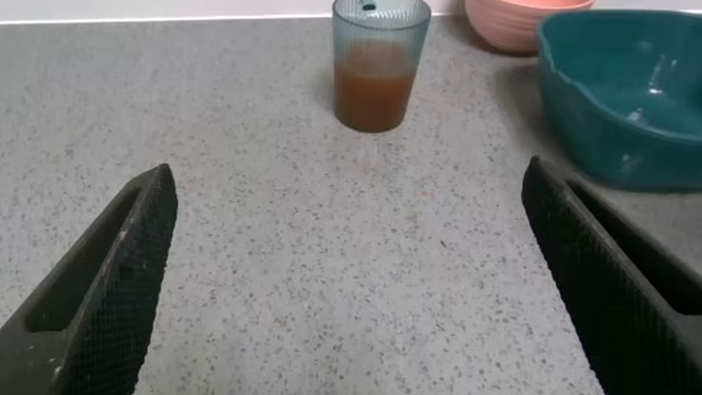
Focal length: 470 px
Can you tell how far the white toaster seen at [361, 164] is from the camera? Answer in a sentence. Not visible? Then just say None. None
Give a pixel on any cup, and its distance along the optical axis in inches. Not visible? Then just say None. [378, 57], 15.5 in
